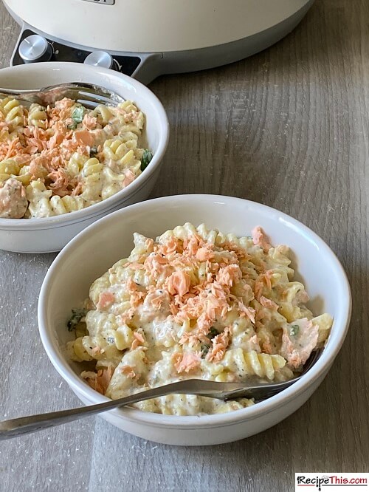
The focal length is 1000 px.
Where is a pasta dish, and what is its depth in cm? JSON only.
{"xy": [195, 318], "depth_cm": 61.1}
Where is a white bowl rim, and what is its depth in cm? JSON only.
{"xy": [215, 417], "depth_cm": 55.1}
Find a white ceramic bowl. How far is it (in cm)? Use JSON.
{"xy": [153, 224], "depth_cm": 67.7}
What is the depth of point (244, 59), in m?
0.881
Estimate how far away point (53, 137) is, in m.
0.747
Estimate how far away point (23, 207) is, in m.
0.698
